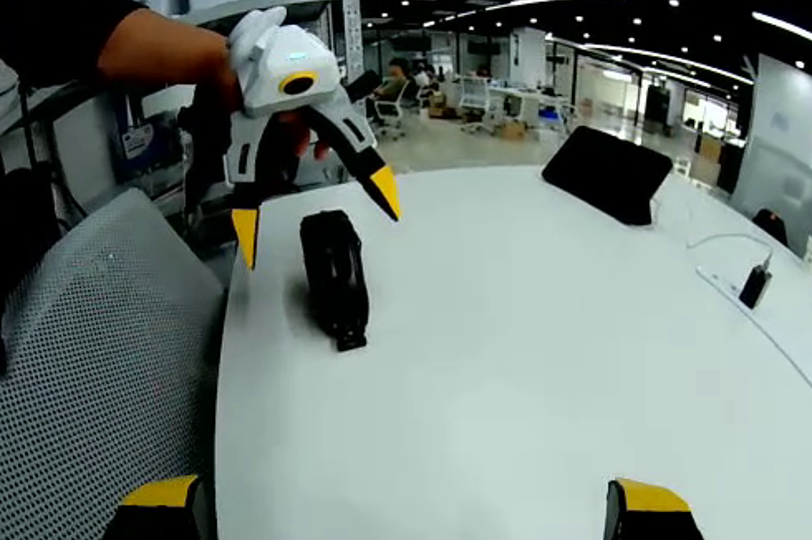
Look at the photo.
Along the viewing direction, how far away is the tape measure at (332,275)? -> Approximately 10.6 inches.
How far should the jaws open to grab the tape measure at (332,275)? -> roughly 1.8 inches
